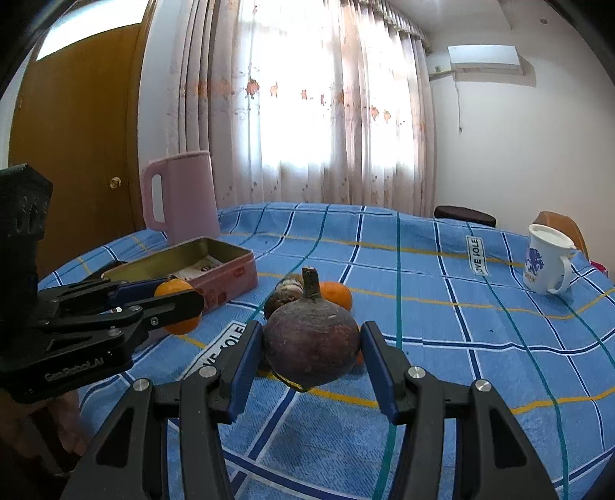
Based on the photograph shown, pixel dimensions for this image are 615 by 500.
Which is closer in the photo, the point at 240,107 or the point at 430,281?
the point at 430,281

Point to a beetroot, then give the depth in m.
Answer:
[312, 344], 0.100 m

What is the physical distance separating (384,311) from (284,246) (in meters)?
0.259

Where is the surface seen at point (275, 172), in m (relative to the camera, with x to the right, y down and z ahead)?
(-0.196, -0.517, 1.244)

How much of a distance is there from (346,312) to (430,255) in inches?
13.25

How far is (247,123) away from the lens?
1.034m

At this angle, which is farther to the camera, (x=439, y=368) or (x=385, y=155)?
(x=385, y=155)

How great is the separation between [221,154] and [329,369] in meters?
1.180

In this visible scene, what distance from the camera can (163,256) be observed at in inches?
13.05

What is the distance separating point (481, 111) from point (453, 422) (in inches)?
107.60

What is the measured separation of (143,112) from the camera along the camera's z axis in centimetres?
75.4

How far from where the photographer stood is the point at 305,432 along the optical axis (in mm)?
126

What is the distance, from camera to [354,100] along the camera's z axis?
1316 millimetres

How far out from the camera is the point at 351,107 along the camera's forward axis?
131.6cm

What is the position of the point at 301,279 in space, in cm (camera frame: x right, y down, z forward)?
(-1.0, 1.8, 29.1)

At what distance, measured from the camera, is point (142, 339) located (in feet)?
0.317

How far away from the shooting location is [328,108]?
1294mm

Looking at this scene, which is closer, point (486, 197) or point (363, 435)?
point (363, 435)
